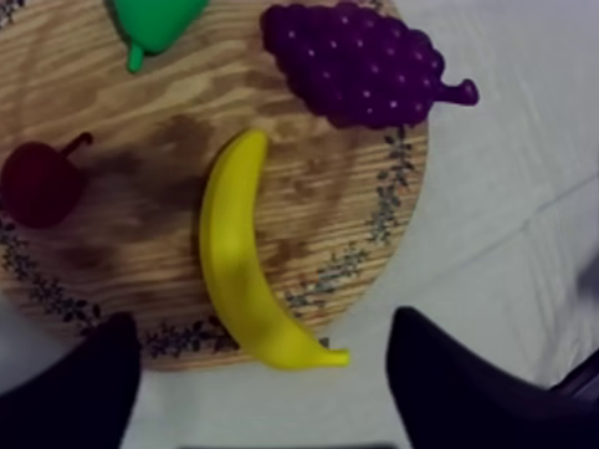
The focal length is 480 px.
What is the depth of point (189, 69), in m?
0.306
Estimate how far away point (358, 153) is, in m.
0.318
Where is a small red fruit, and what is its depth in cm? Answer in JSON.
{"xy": [39, 184], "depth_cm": 24.8}
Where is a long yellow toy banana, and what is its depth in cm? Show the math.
Pixel: (237, 255)
Opposite edges: (217, 161), (297, 370)
Span in the image = √((297 - 217)² + (370 - 161)²) = 224 px
Actual span ≈ 13.7 cm
Distance from the camera = focal length × actual span / span in the image = 480 × 13.7 / 224 = 29.4 cm
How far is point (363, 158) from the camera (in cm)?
31.8
